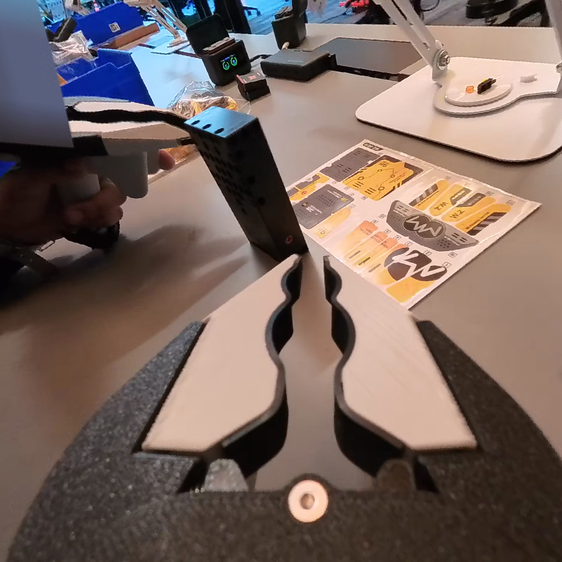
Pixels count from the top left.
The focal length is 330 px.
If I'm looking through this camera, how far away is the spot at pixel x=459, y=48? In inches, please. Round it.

17

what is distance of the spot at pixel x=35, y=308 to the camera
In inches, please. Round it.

13

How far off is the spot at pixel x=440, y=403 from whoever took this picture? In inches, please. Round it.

3

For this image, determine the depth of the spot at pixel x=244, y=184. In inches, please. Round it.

8

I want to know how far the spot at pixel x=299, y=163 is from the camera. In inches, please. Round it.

14

